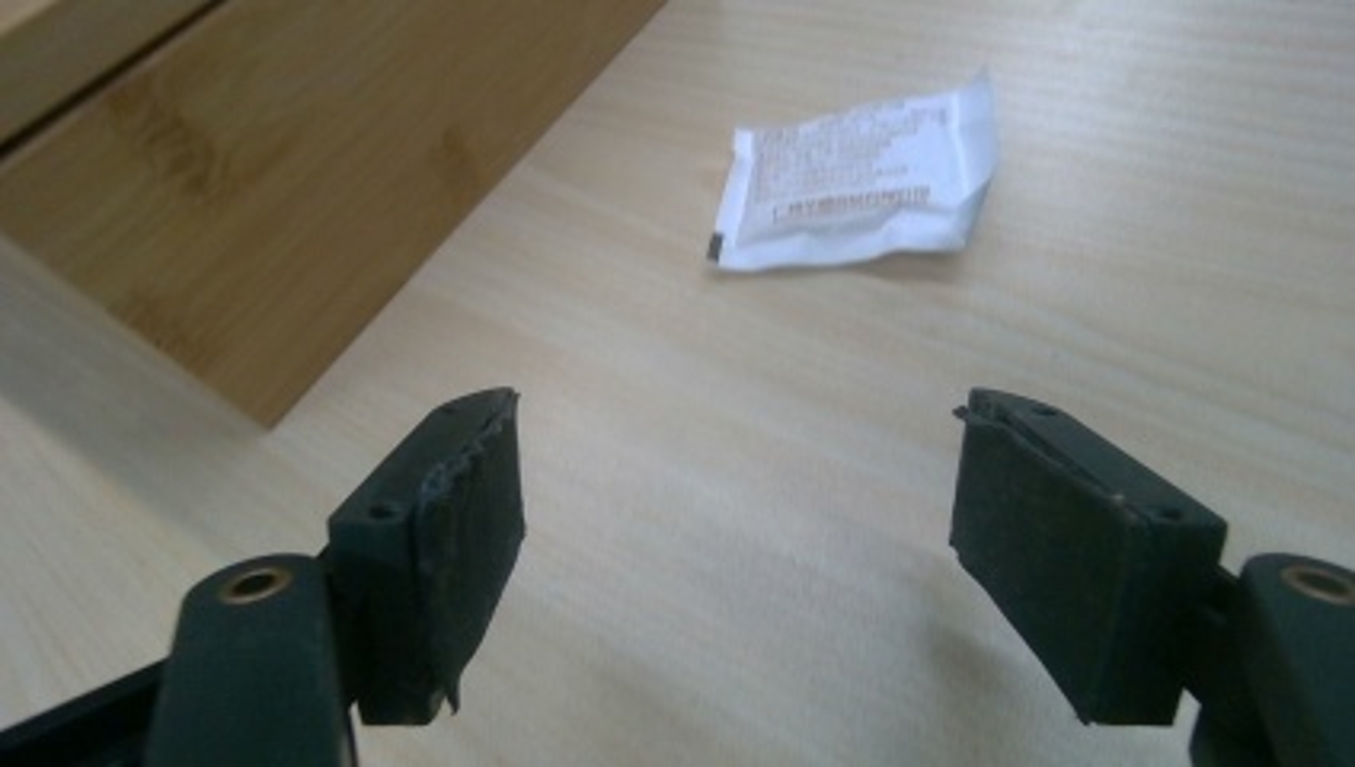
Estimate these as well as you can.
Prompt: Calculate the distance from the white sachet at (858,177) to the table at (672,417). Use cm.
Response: 7.1 centimetres

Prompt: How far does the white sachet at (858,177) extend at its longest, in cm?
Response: 6.4 centimetres

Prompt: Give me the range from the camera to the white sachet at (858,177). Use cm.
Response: 16.2 centimetres

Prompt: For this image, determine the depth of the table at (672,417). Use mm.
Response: 151 millimetres

